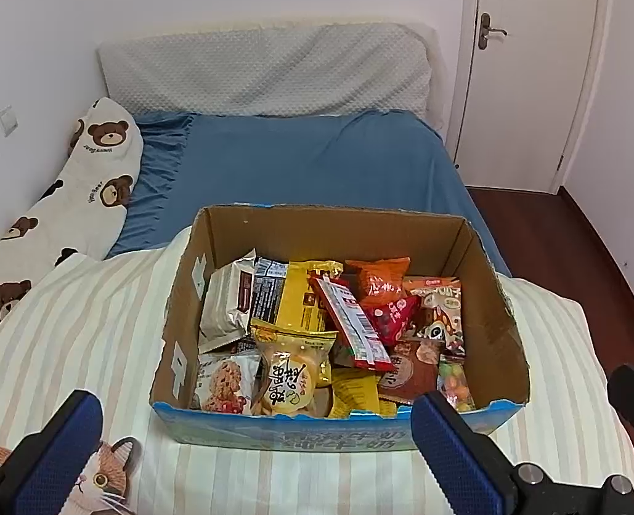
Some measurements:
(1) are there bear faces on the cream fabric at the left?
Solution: yes, it has brown bear faces printed on it.
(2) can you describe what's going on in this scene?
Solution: an open cardboard box full of packaged snacks is sitting on a striped bed cover in a bedroom. behind it there's blue bedding, a pale headboard cover and a cream fabric item with bear faces, plus a white door and a dark reddish floor off to the right. two dark gripper fingers poke in from the bottom of the view.
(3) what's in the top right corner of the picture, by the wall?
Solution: it's a closed white door with a metal handle.
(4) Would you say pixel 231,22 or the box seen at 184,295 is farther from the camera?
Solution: pixel 231,22
